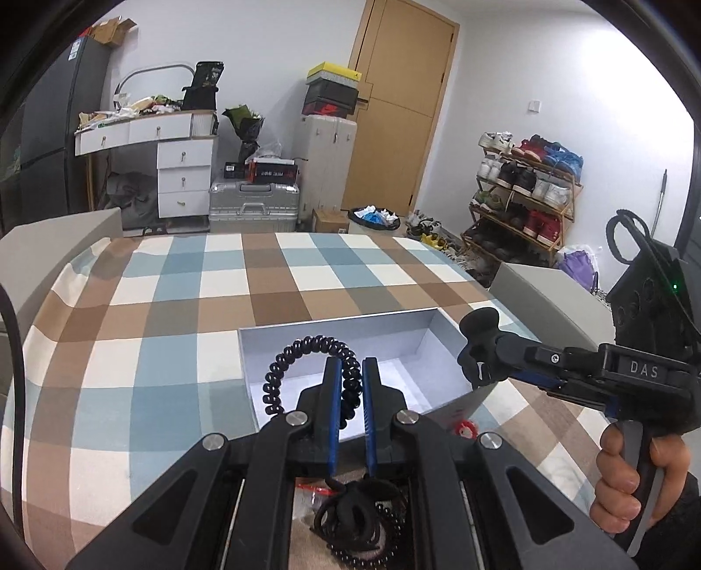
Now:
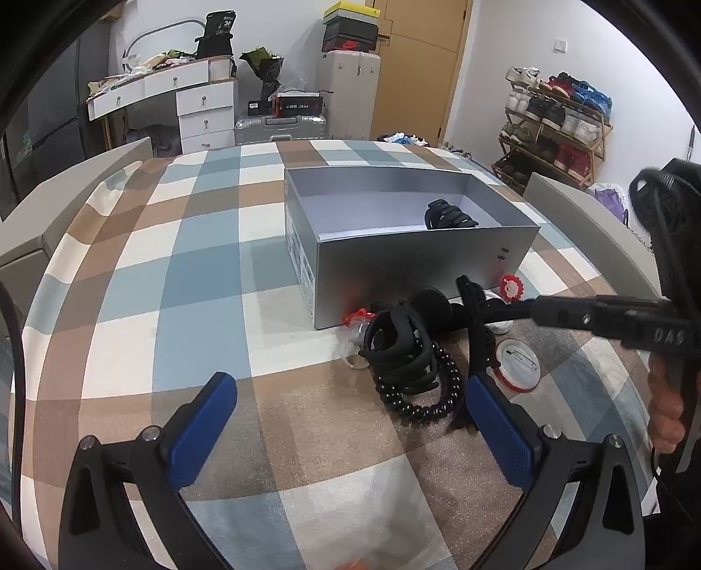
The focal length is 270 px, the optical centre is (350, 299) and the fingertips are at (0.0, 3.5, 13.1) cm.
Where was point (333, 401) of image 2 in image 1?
[294, 553]
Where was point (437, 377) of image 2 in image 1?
[381, 536]
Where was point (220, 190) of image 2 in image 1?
[180, 302]
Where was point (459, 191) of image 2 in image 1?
[423, 325]
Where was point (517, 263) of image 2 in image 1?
[471, 412]
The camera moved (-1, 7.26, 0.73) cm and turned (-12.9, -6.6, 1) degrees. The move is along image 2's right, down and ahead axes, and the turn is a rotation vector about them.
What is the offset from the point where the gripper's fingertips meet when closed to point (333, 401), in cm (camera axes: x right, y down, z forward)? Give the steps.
Same point in image 1: (294, 553)
Lens distortion: too large to triangulate
Depth ≈ 13.0 cm
Right of the camera ≈ -0.9 cm
Down from the camera ≈ 5.1 cm
Offset = (right, down, depth) - fingertips = (-0.9, 5.1, 13.0) - (0.0, 3.5, 13.1) = (-0.9, 1.6, -0.1) cm
Is that point where the fingertips would close? maybe
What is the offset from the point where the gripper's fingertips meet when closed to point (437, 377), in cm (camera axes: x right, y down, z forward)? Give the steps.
Same point in image 1: (381, 536)
Lens distortion: too large to triangulate
Depth ≈ 14.5 cm
Right of the camera ≈ 5.0 cm
Down from the camera ≈ 4.4 cm
Offset = (right, down, depth) - fingertips = (5.0, 4.4, 14.5) - (0.0, 3.5, 13.1) = (5.0, 0.9, 1.4) cm
Is that point where the fingertips would close? no
